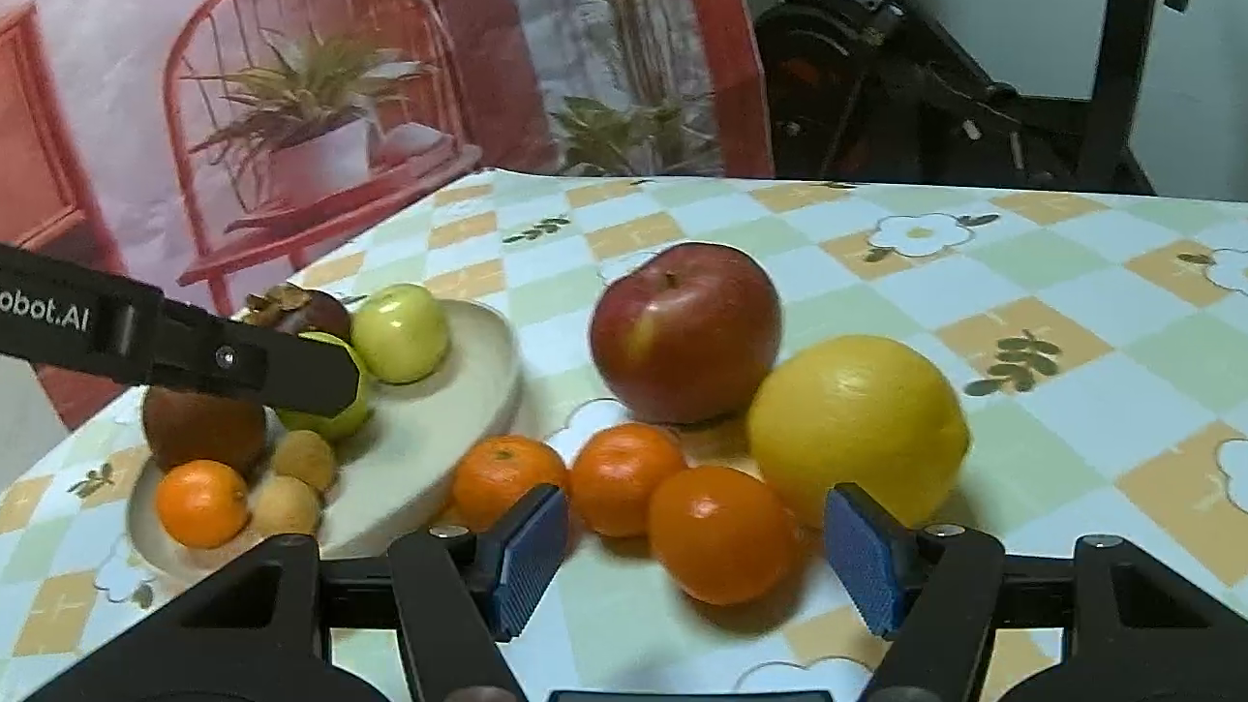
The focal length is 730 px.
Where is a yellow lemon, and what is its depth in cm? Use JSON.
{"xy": [854, 409], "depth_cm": 17.9}
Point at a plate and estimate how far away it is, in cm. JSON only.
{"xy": [397, 461], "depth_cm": 27.1}
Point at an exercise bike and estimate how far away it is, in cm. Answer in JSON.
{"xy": [870, 90], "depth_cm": 112.7}
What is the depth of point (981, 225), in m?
0.368
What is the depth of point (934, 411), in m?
0.176
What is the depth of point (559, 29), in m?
0.993
